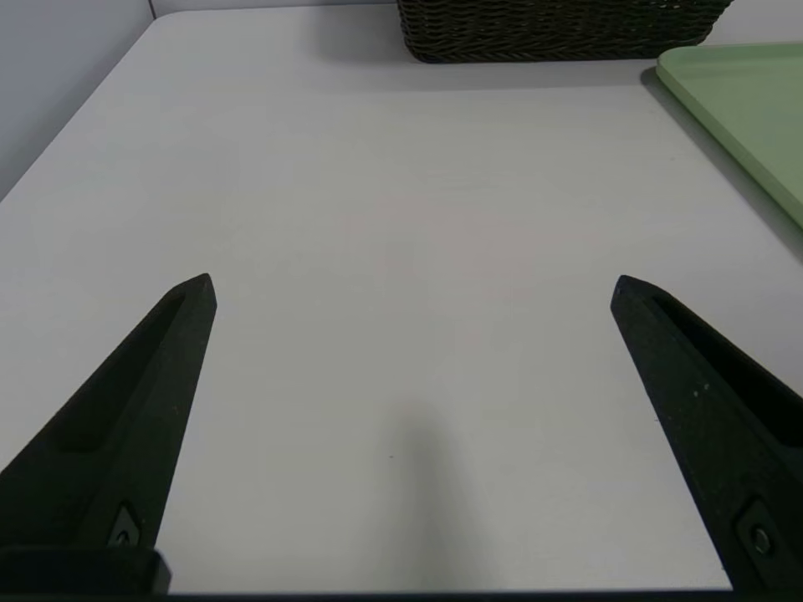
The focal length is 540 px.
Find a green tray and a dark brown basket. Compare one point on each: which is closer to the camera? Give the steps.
Green tray: at (800, 125), depth ≈ 34.1 cm
Dark brown basket: at (557, 29), depth ≈ 41.0 cm
Compare the depths: 34.1 < 41.0
Closer: green tray
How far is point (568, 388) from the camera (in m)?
0.210
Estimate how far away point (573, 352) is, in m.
0.223
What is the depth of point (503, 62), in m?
0.433
